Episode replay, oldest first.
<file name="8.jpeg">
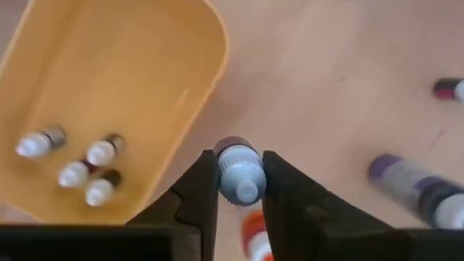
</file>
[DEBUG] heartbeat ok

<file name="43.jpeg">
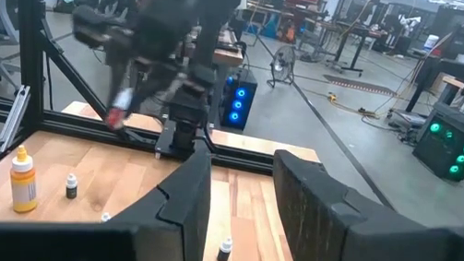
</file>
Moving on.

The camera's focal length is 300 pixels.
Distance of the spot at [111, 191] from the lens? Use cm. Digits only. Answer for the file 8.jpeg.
23.9

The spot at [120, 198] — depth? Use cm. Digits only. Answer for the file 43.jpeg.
56.1

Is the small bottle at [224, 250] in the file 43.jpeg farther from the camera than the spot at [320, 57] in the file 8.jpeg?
yes

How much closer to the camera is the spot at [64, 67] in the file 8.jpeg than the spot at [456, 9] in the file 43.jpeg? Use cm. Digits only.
389.5

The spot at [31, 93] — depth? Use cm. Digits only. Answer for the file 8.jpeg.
24.4

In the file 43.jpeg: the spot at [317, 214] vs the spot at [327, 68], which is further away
spot at [327, 68]

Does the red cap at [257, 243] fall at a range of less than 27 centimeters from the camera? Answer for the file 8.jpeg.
yes

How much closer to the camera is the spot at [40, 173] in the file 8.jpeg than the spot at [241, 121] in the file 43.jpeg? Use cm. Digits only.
280.2

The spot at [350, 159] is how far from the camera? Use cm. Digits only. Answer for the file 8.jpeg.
27.3

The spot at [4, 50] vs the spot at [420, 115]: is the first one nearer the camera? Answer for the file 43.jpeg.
yes

